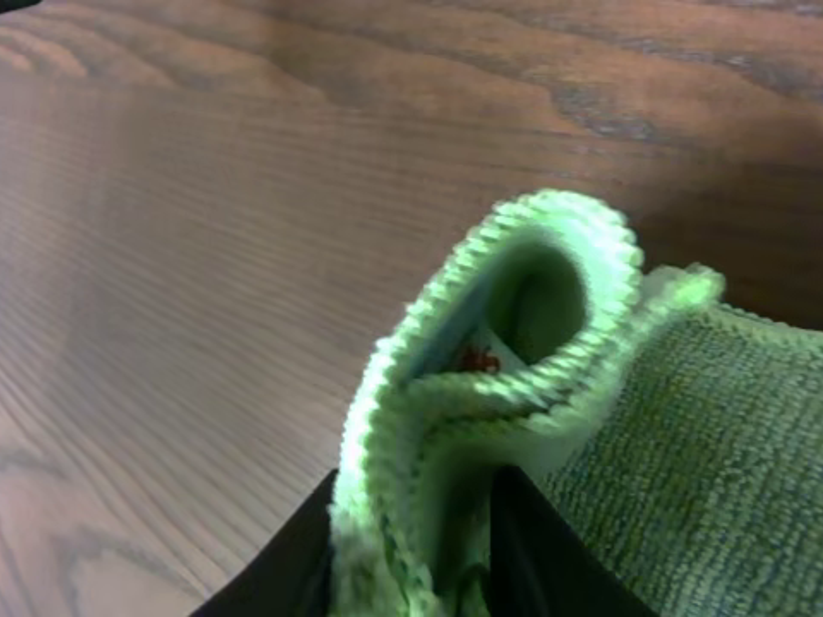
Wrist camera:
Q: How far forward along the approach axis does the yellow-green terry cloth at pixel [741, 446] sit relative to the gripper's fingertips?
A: 0.012 meters.
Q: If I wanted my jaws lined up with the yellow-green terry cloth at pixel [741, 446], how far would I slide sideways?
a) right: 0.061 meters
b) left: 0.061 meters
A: a
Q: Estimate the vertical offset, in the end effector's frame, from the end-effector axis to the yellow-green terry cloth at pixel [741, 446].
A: Up: 0.004 meters.
